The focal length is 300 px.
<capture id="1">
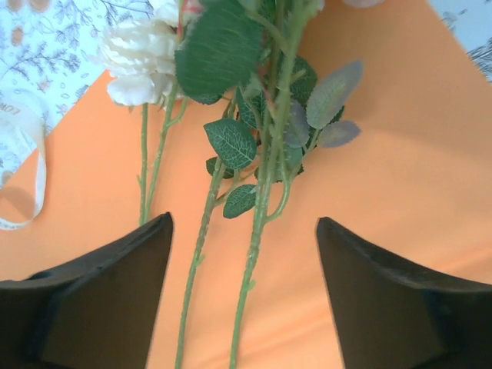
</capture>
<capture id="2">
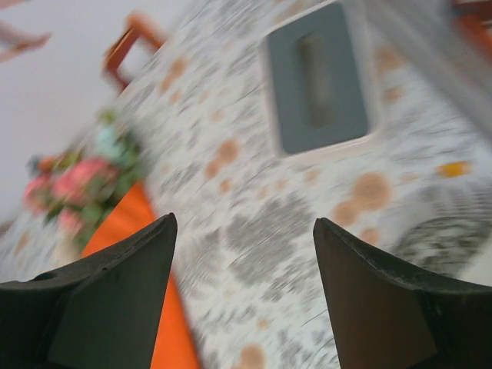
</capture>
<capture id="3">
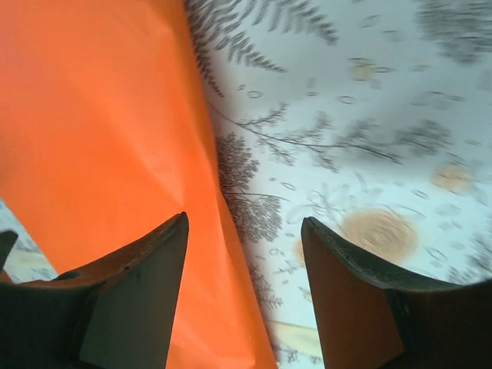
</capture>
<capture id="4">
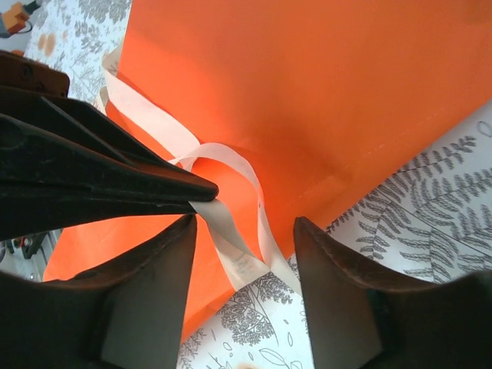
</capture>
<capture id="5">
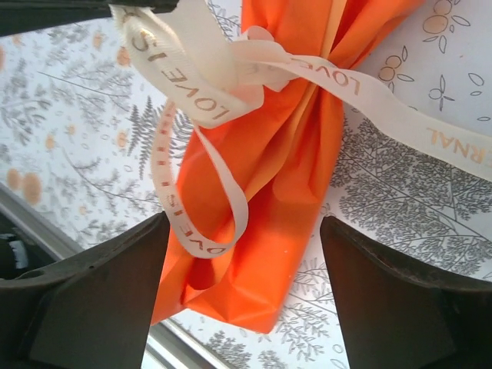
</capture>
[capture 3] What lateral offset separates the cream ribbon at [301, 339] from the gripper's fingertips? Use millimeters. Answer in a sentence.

Seen from the wrist camera, the cream ribbon at [301, 339] is offset from the fingertips by 47 millimetres to the right.

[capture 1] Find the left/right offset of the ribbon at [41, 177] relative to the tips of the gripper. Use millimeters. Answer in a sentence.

The off-center distance of the ribbon at [41, 177] from the gripper centerline is 226 millimetres to the left.

